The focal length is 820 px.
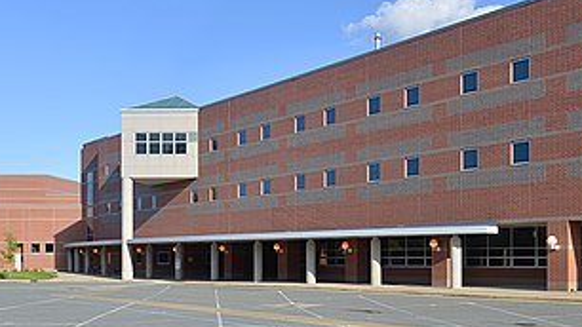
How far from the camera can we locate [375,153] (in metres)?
47.1

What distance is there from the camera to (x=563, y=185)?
115ft

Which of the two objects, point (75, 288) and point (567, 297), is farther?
point (75, 288)

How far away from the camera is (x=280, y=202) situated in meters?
55.7

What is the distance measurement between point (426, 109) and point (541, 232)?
30.5ft

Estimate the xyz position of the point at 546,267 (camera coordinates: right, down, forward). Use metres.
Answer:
(11.79, 4.78, 36.72)

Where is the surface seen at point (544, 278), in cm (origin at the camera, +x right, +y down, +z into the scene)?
(1210, 549, 3798)

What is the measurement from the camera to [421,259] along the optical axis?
4468 centimetres

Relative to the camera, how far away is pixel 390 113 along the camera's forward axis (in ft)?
151

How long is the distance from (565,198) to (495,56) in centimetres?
826

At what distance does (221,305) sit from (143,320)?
22.9 ft

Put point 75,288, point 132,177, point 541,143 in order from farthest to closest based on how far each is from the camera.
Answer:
point 132,177, point 75,288, point 541,143

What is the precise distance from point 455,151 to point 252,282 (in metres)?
20.5

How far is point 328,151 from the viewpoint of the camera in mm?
51269

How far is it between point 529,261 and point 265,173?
23239 millimetres

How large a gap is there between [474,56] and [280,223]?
20.4 m

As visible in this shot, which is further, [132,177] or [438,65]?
[132,177]

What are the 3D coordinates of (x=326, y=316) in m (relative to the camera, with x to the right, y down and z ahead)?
(1.03, 4.49, 23.96)

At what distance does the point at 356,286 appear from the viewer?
145ft

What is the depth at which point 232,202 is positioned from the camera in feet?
200

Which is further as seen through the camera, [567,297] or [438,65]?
[438,65]

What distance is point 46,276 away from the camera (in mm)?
76867

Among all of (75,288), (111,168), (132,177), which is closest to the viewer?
(75,288)
